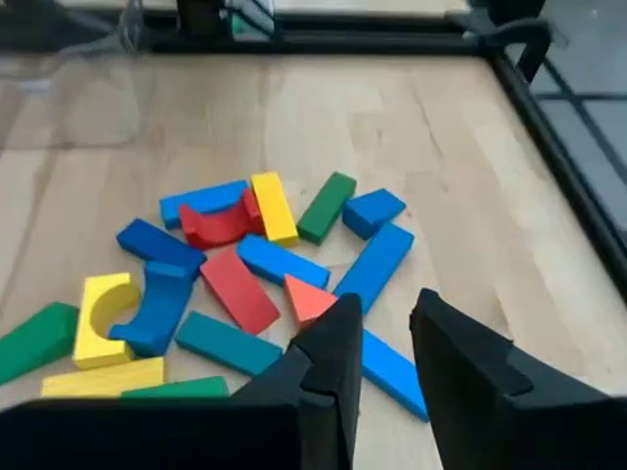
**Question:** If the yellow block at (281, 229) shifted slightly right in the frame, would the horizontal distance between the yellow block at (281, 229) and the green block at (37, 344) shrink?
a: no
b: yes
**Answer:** a

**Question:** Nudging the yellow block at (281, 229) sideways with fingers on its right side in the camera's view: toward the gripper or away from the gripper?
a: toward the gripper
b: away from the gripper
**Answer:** b

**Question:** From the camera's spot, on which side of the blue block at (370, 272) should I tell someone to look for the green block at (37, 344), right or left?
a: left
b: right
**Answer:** a

